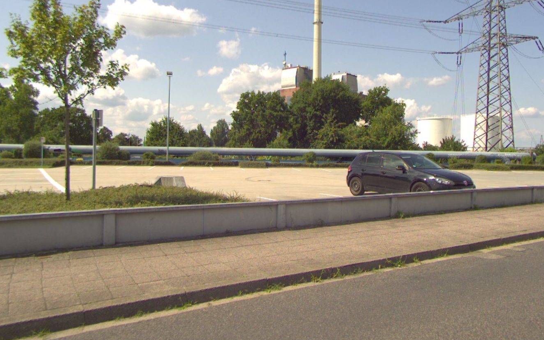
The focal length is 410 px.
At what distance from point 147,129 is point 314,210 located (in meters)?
64.2

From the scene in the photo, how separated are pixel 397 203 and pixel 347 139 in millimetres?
46464

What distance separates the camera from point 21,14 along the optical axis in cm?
641

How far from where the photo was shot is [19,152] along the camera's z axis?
30.3 metres

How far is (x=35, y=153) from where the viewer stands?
30863 millimetres

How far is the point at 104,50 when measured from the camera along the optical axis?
23.0ft

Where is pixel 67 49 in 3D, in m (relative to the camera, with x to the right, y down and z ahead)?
(-3.37, -1.91, 6.44)

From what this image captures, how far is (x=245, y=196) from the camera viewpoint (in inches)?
280

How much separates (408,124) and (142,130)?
42.2 meters

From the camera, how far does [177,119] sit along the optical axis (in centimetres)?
6877

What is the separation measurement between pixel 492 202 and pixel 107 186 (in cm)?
904

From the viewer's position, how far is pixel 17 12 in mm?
6327

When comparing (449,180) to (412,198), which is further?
(449,180)

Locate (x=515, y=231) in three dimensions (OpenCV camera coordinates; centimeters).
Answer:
(444, 106, 771)

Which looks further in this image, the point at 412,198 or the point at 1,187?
the point at 412,198

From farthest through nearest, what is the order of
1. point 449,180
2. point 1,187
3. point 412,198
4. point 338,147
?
1. point 338,147
2. point 449,180
3. point 412,198
4. point 1,187

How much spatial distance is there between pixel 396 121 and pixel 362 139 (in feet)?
17.4

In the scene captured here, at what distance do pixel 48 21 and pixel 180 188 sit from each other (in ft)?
11.6

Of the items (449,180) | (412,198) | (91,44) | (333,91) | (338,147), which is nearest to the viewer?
(91,44)

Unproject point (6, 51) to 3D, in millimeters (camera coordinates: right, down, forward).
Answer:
(-4442, -1906, 6474)

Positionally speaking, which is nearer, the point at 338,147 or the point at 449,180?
the point at 449,180

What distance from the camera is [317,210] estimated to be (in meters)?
7.91

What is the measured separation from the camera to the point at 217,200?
6.85 metres
